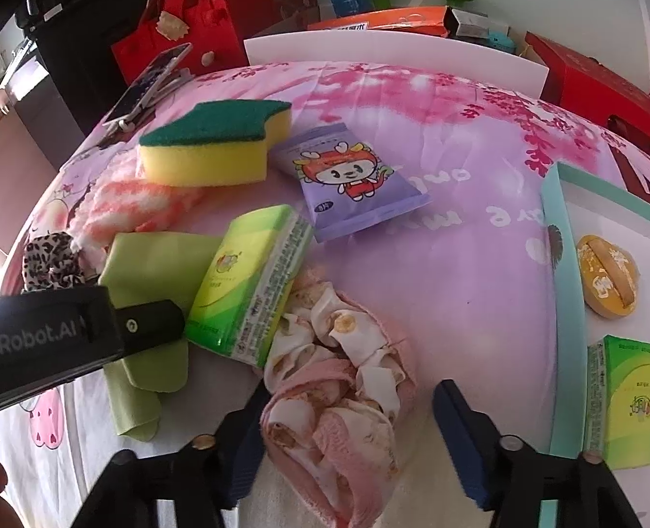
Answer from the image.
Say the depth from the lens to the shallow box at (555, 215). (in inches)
approx. 5.2 inches
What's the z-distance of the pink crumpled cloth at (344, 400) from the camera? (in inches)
approx. 3.6 inches
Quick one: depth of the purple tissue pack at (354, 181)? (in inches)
approx. 5.8 inches
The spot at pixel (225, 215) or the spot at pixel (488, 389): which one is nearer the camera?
the spot at pixel (488, 389)
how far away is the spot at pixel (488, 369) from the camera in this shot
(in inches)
approx. 4.3 inches
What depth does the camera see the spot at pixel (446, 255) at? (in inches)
approx. 5.6 inches
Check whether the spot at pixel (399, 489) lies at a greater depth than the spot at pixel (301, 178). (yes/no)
no
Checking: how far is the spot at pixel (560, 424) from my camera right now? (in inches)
approx. 3.3 inches
